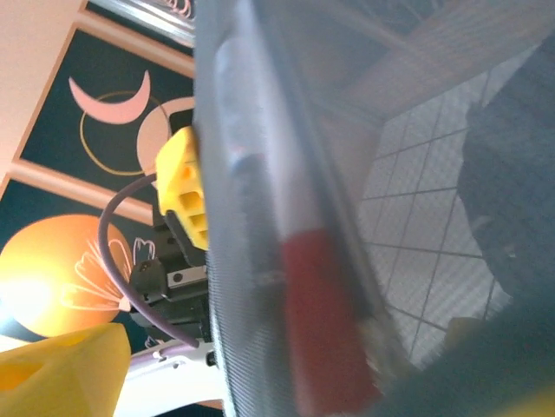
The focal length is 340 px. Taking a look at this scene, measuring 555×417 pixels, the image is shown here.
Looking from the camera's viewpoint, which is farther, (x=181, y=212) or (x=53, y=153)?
(x=53, y=153)

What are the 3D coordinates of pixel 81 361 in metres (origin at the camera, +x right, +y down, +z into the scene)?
(-0.043, 0.032, 0.074)

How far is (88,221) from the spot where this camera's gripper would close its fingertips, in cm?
75.3

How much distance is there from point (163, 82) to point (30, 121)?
0.283m

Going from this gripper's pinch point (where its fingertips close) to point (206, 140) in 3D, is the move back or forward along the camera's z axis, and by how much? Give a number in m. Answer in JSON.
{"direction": "forward", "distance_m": 0.050}

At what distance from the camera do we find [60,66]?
717mm

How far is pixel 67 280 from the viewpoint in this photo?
2.343 feet

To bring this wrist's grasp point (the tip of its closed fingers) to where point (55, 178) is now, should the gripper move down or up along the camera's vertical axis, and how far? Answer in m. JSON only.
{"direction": "up", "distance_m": 0.105}

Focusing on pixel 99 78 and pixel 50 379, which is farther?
pixel 99 78

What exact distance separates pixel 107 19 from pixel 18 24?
169 millimetres

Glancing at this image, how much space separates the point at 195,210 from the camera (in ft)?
0.525

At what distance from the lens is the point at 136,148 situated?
0.756m

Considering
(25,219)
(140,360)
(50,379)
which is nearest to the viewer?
(50,379)

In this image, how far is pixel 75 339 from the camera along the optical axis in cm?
8.1

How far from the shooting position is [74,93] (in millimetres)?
724

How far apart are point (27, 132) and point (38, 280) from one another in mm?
305

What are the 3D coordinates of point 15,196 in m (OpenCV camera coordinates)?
(-0.536, -0.031, 0.693)

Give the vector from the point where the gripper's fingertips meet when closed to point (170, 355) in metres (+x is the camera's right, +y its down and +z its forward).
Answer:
(-0.102, 0.100, 0.226)

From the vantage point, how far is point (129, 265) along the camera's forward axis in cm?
74.9

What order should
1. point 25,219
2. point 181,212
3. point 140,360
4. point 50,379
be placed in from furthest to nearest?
1. point 25,219
2. point 140,360
3. point 181,212
4. point 50,379

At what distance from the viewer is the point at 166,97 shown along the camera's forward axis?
2.542 feet

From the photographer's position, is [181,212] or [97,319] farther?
[97,319]

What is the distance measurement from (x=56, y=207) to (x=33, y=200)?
0.045 meters

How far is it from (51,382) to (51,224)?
773 millimetres

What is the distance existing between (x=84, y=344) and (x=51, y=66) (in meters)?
0.840

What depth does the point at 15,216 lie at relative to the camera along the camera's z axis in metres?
0.692

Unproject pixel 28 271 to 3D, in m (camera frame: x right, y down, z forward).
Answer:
(-0.511, 0.121, 0.696)
